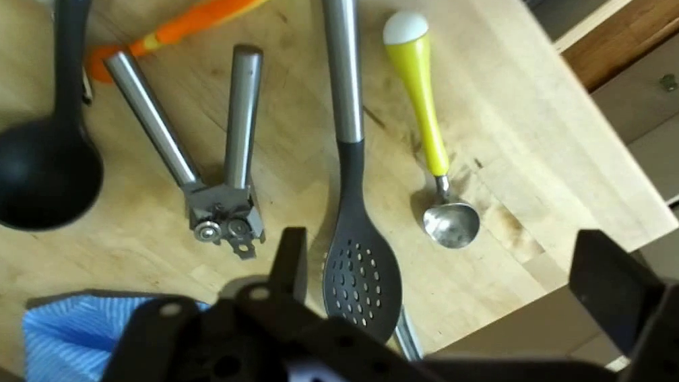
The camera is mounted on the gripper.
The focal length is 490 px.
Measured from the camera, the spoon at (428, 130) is 13.1 in away.
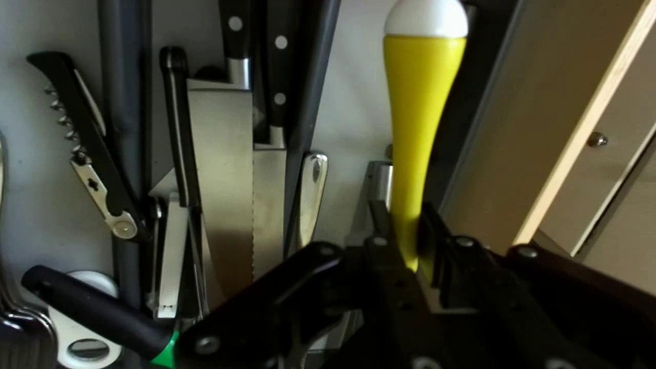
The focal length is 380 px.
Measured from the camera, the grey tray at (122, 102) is 8.6 in away.
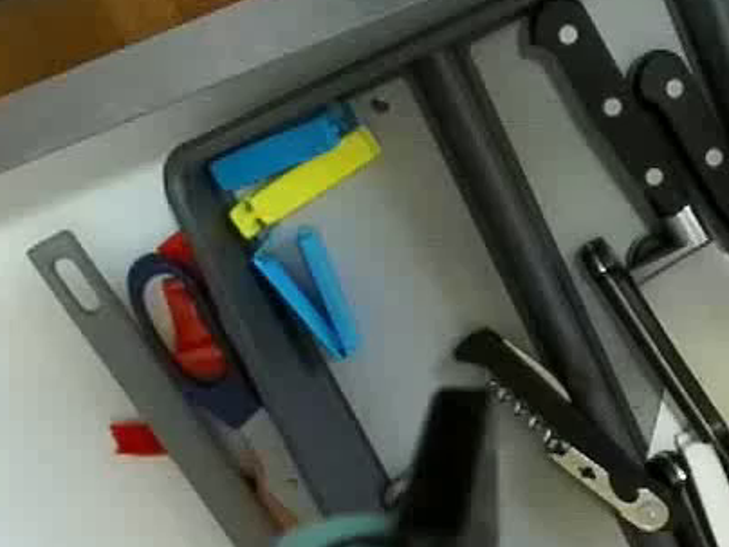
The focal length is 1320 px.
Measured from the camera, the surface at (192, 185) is 20.4 in away.
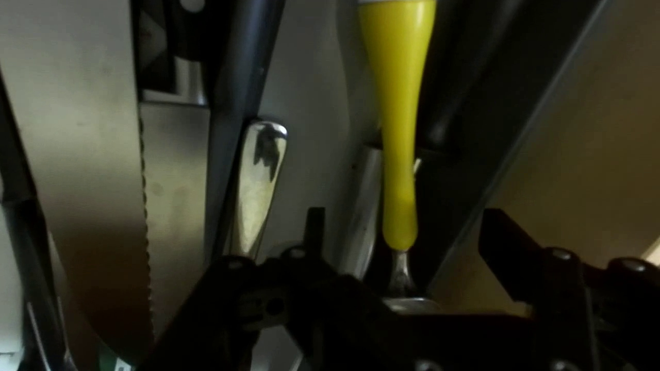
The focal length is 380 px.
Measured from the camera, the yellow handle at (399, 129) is 5.9 in away.
